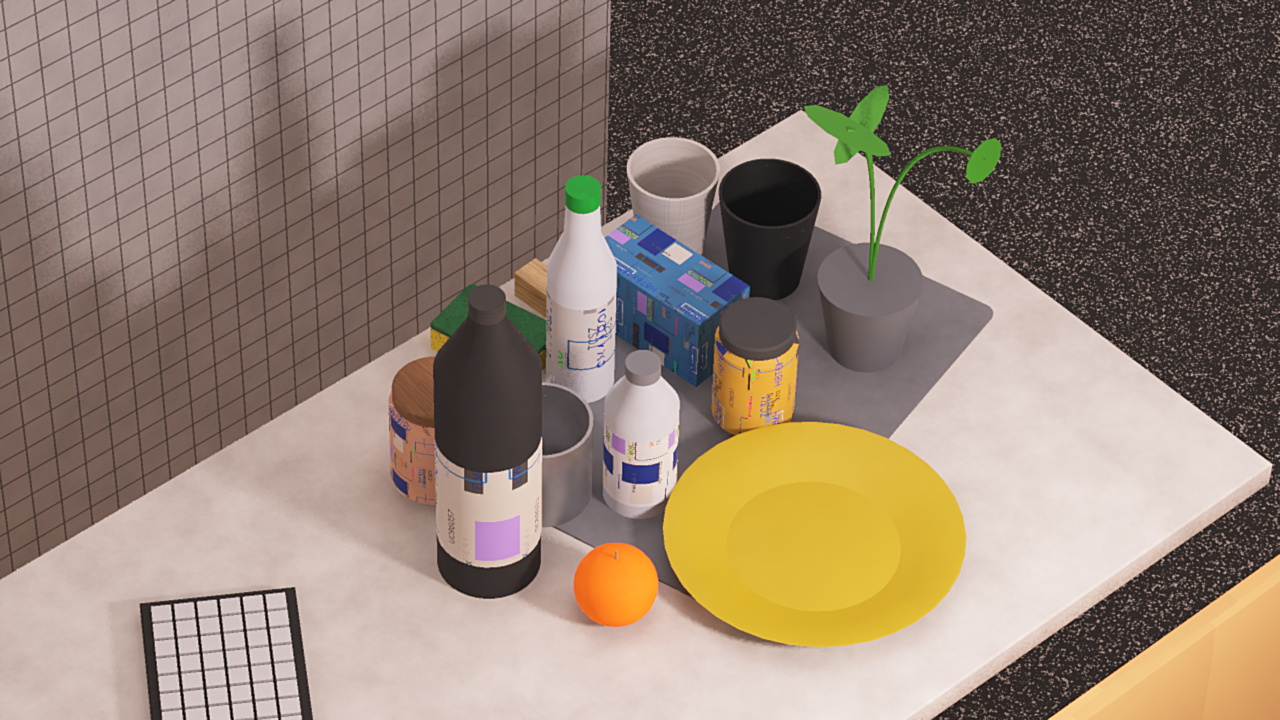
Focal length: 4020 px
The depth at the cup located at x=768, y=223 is 3.64 m.
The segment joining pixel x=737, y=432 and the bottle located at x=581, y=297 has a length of 0.19 m.
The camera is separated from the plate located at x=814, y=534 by 3.42 m.
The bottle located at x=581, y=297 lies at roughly 3.44 m from the camera.
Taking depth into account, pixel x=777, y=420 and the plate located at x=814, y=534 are 0.12 m apart.
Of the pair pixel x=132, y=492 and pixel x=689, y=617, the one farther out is pixel x=132, y=492.
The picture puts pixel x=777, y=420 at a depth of 3.49 m.
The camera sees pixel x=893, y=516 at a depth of 3.43 m.
